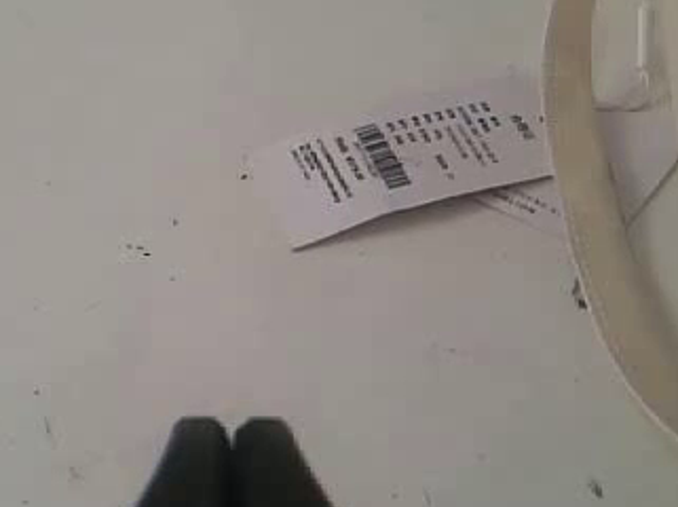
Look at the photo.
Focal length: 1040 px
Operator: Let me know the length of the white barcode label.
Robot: Taking its longest dimension, the white barcode label measures about 4.0 in.
